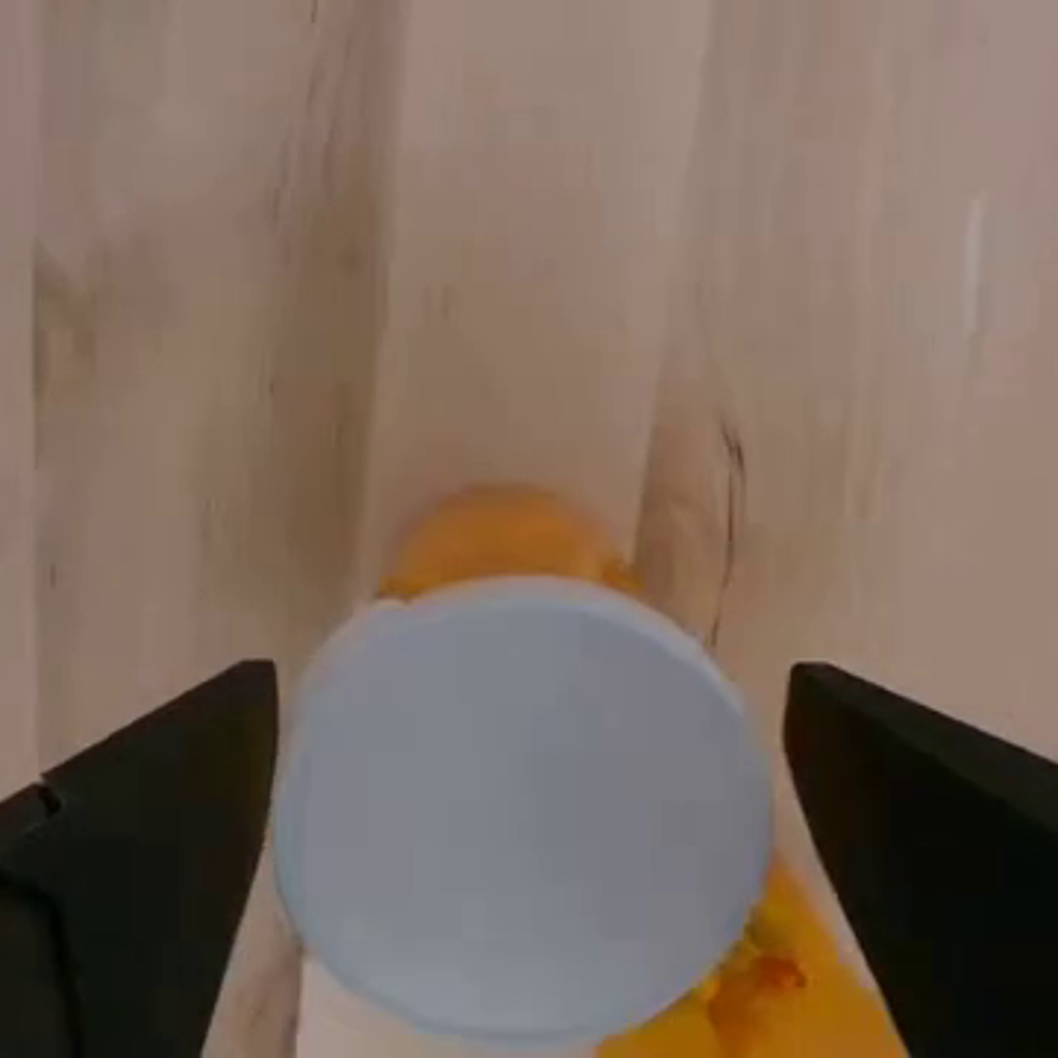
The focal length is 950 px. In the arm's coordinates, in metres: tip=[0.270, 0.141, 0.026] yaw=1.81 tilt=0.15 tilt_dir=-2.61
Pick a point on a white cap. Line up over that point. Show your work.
White cap: at (524, 821)
Going straight down, the gripper lands at: (547, 696)
Gap right in the image ≈ -0.003 m
Gap up in the image ≈ 0.000 m
Image right, in the arm's axes = (cos(yaw), sin(yaw)) = (cos(1.81), sin(1.81)) = (-0.237, 0.972)
Image up, in the arm's axes = (-sin(yaw), cos(yaw)) = (-0.972, -0.237)
Move = gap right × image right + gap up × image up = -0.003 × (-0.237, 0.972) + 0.000 × (-0.972, -0.237) = (0.001, -0.003) m
New position = tip + move = (0.270, 0.141) + (0.001, -0.003) = (0.271, 0.138) m
Length of the move = √(0.001² + (-0.003)²) = 0.003 m
Already lined up (within 0.02 m)? 0.003 < 0.02, so yes
